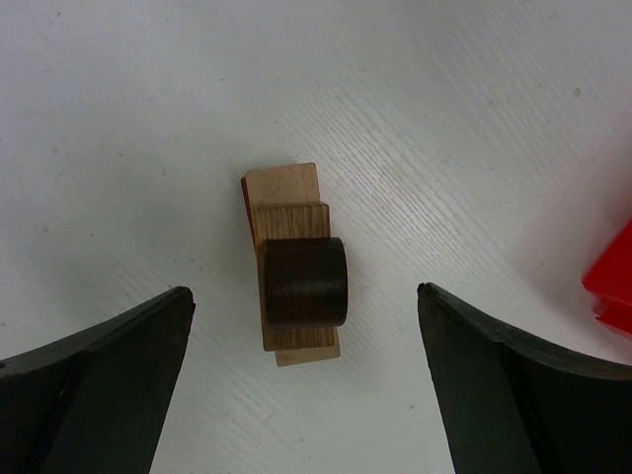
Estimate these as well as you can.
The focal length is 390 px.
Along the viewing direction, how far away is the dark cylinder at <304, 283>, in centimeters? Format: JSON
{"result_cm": 14.1}

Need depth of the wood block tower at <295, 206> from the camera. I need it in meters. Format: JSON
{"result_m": 0.154}

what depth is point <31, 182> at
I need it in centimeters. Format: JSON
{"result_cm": 18.2}

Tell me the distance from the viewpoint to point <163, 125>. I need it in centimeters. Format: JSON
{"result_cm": 18.2}

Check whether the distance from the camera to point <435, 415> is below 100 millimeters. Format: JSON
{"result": false}

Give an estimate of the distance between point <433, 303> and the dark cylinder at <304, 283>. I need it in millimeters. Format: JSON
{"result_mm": 45}

